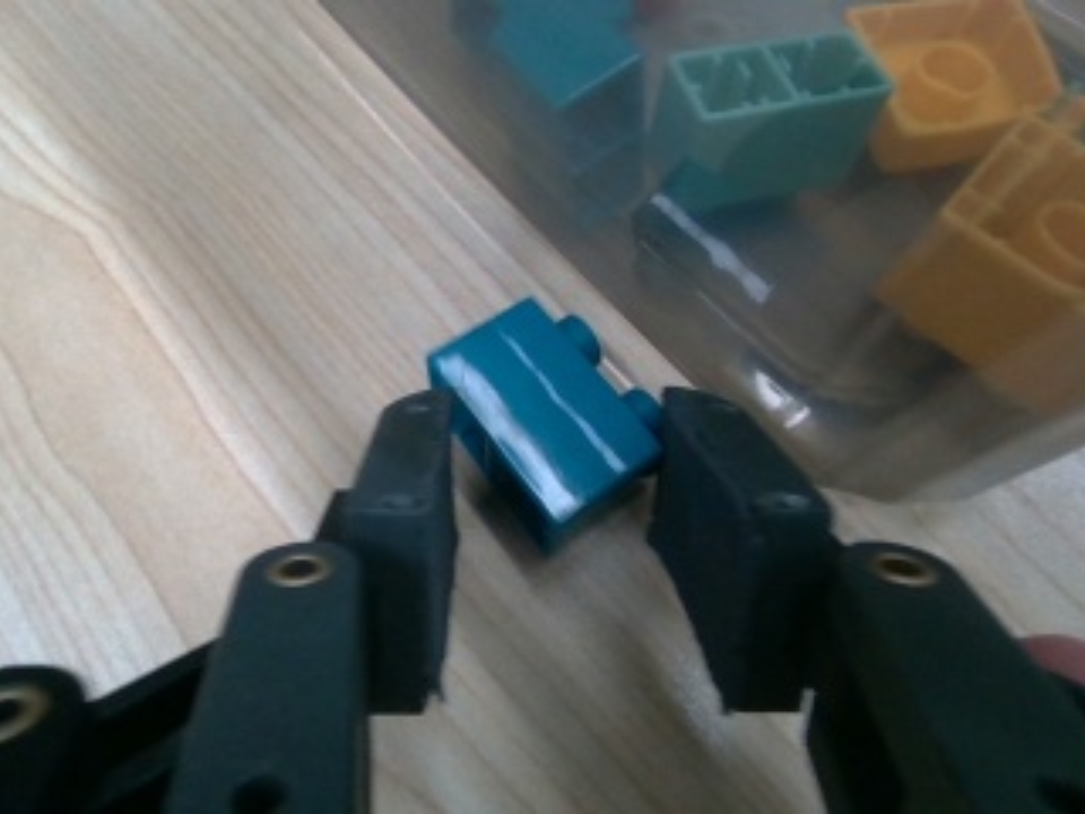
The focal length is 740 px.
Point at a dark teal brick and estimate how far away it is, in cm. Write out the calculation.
Location: (534, 408)
Endpoints: (480, 461), (600, 373)
Size in the image = sqrt((600 - 480)^2 + (461 - 373)^2) = 149 px
Real size ≈ 1.9 cm
Depth = focal length * real size / size in the image = 740 * 1.9 / 149 = 9.4 cm
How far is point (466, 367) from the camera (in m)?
0.10
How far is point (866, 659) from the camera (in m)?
0.06
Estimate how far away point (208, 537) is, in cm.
11.0
